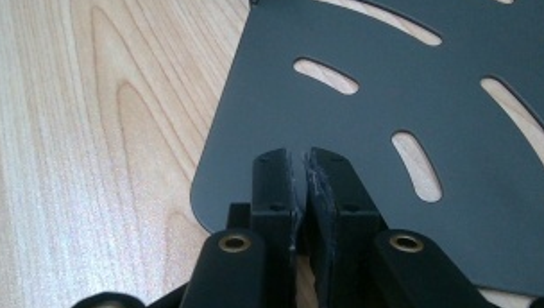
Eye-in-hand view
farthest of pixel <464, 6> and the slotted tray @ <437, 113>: Pixel <464, 6>.
